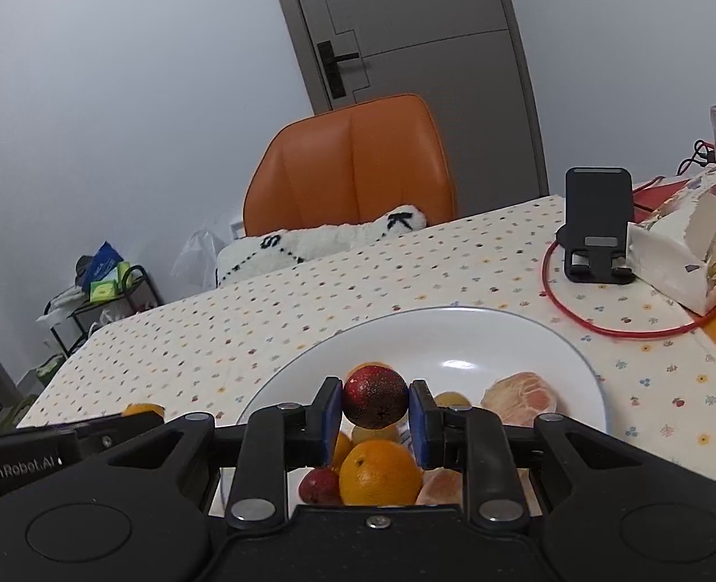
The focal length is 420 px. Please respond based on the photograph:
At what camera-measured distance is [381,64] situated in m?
1.50

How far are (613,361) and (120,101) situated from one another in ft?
6.54

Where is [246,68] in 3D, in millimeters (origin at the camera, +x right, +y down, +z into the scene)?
(-464, -897, 1509)

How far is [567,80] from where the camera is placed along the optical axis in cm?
119.4

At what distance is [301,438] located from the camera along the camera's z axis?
0.10m

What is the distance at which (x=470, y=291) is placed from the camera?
375 millimetres

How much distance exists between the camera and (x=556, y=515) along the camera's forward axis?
0.05 meters

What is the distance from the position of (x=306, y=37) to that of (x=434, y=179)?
116.5 cm

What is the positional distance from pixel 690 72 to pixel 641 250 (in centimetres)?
73.6

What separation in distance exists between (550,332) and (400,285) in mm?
203

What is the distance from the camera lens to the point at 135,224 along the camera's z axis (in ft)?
5.92

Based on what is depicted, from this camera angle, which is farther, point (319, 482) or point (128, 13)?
point (128, 13)

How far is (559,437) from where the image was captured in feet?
0.26

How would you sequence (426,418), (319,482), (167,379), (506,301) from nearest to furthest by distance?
(426,418), (319,482), (506,301), (167,379)

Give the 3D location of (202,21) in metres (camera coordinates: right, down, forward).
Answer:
(-0.655, -1.099, 1.399)

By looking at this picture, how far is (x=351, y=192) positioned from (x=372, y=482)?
0.74 metres

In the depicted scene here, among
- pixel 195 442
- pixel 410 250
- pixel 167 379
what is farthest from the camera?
pixel 410 250

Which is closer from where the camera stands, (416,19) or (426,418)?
(426,418)

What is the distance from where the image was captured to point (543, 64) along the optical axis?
1329 millimetres

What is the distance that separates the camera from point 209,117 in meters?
1.59

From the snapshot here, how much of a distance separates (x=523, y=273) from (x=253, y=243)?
61.7cm

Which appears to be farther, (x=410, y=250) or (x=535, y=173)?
(x=535, y=173)

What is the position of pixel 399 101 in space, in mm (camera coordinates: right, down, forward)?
(76, -360, 747)
